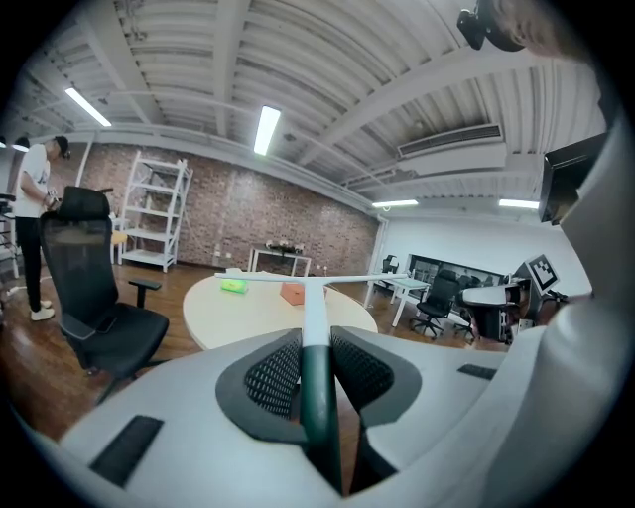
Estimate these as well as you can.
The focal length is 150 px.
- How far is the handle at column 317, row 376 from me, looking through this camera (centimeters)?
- about 8.3 centimeters
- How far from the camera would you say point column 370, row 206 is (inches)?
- about 189.4 inches
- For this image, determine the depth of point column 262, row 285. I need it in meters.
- about 0.966 meters
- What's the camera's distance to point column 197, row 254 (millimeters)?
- about 2774 millimeters
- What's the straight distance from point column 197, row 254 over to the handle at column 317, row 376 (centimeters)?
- about 373.5 centimeters
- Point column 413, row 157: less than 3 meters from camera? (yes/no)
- yes
